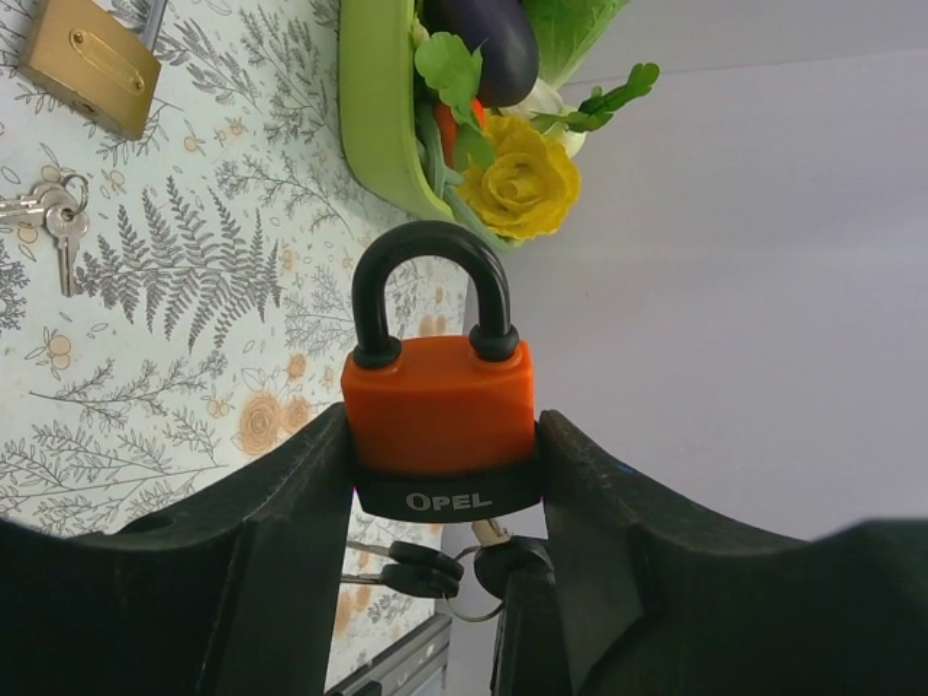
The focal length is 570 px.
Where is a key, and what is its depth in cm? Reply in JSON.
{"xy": [65, 225], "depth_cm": 26.5}
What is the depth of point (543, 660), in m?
0.17
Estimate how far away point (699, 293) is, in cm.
68.7
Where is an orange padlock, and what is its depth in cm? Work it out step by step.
Position in the image: (440, 406)
Edge pixels: (343, 377), (531, 366)
Span in the image = sqrt((531 - 343)^2 + (377 - 366)^2) = 188 px
Physical span ≈ 4.1 cm
Depth = focal length * physical span / span in the image = 570 * 4.1 / 188 = 12.4 cm
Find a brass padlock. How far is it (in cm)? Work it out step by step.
Position in the image: (81, 57)
Edge pixels: (29, 38), (158, 72)
Span in the image = sqrt((158 - 29)^2 + (72 - 38)^2) = 133 px
Physical span ≈ 5.8 cm
Depth = focal length * physical span / span in the image = 570 * 5.8 / 133 = 24.9 cm
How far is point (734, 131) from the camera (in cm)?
69.4
